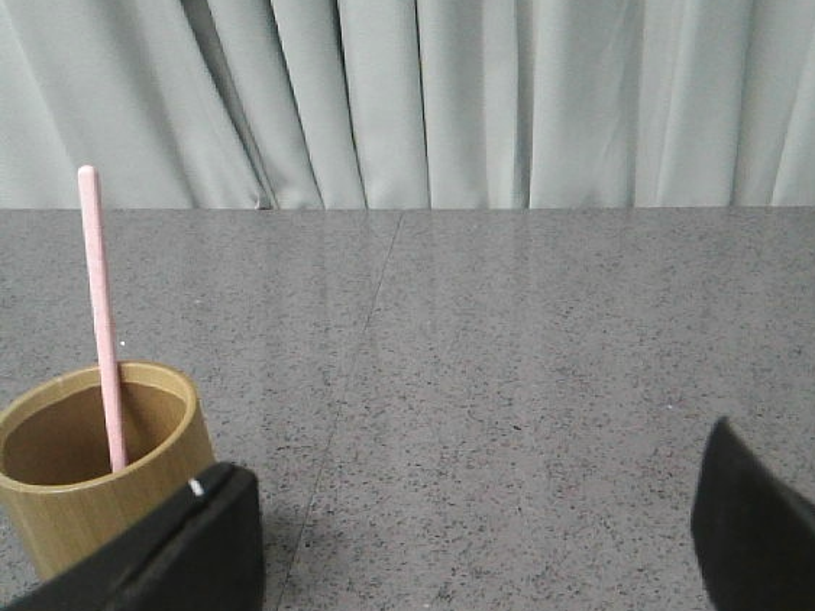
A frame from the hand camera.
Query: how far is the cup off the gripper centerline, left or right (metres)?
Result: left 0.148 m
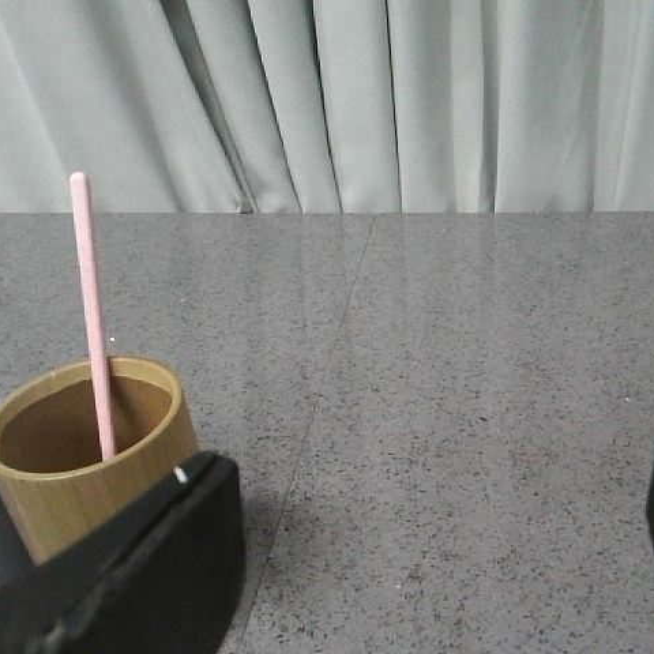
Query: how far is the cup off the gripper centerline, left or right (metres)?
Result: left 0.147 m
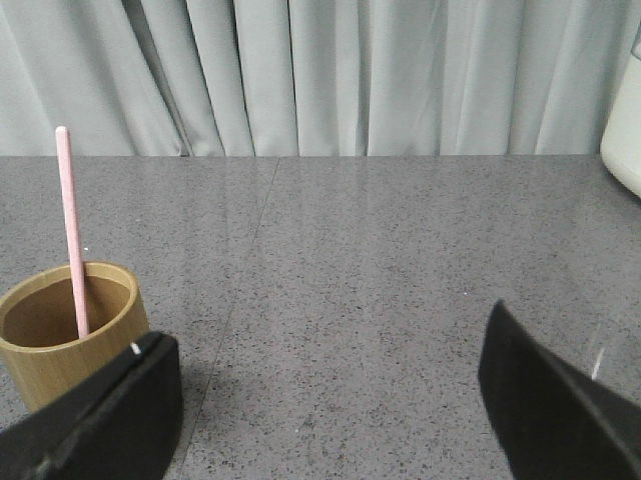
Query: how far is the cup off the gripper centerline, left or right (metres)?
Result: left 0.147 m
